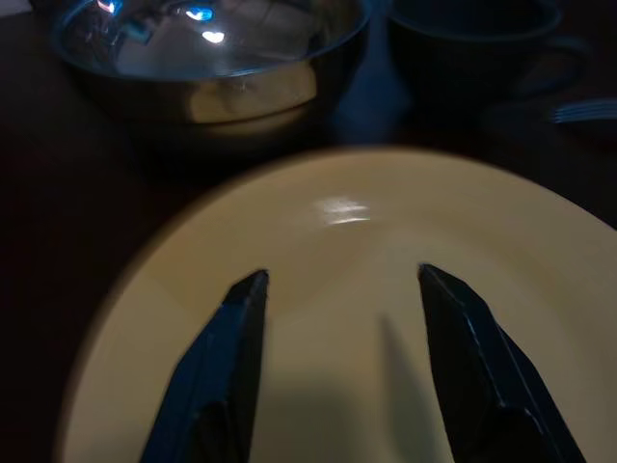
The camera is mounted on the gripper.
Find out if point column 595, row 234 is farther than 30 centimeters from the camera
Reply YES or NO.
NO
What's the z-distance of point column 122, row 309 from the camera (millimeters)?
about 144 millimeters
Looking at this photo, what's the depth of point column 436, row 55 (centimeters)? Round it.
about 20 centimeters
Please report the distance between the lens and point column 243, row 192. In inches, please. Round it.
about 7 inches
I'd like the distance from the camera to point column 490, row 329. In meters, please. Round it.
about 0.08 meters
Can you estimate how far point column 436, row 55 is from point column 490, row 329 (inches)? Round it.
about 7 inches
